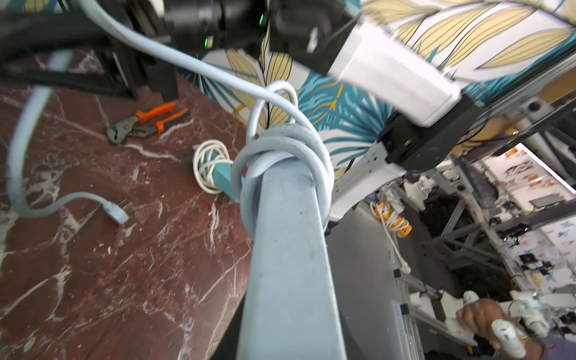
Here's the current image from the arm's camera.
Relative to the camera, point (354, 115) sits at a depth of 0.670 metres.
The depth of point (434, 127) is 0.291 metres.
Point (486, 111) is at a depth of 0.575 metres.
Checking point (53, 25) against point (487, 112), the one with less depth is point (53, 25).
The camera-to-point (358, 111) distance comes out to 0.660 metres.
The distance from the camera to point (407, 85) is 0.253 metres.
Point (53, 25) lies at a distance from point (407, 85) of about 0.318 metres.
